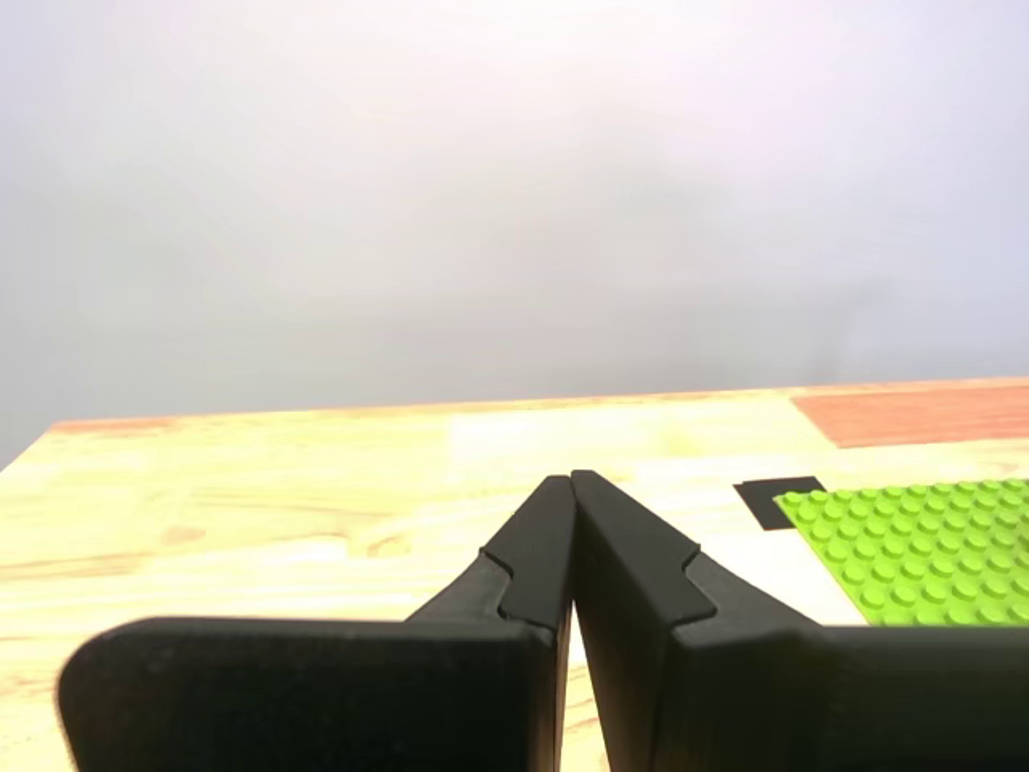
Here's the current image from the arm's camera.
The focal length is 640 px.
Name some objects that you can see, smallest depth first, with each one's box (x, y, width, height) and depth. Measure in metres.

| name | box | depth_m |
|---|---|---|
| green lego baseplate | [775, 479, 254, 147] | 0.338 |
| black tape piece | [733, 476, 92, 55] | 0.386 |

